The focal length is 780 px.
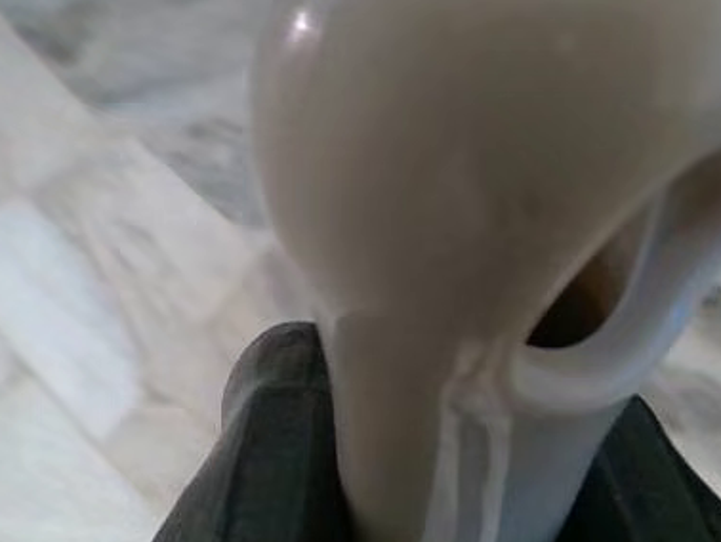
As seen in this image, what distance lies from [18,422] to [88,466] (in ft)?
0.31

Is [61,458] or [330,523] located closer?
[330,523]

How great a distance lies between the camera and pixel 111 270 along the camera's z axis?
37.18 inches

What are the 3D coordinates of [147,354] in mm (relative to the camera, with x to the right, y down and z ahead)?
(-243, 96, 889)

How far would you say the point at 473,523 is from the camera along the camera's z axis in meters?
0.06

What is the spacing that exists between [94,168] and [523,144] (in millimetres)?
1040

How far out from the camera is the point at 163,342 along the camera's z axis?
89.8 cm

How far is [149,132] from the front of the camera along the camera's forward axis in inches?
42.24

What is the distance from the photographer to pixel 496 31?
2.31 inches

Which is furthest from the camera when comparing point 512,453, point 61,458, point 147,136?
point 147,136

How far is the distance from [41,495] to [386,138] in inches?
33.14

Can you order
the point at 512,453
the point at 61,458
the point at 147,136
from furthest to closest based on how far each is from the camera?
the point at 147,136
the point at 61,458
the point at 512,453

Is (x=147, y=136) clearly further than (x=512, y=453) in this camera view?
Yes

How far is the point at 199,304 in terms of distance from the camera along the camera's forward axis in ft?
3.05

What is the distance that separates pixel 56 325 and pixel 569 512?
0.91 metres

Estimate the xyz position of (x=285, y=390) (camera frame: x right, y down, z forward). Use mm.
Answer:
(-7, 12, 74)

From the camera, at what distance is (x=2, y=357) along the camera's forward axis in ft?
2.86

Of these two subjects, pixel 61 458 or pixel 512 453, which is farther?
pixel 61 458

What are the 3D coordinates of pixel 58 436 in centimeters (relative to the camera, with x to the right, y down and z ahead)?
(-32.5, 17.8, 82.9)

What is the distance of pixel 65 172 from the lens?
101.9 centimetres

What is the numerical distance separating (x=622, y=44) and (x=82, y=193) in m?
1.02

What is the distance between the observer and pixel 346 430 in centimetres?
6.2

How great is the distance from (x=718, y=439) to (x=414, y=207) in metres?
0.96
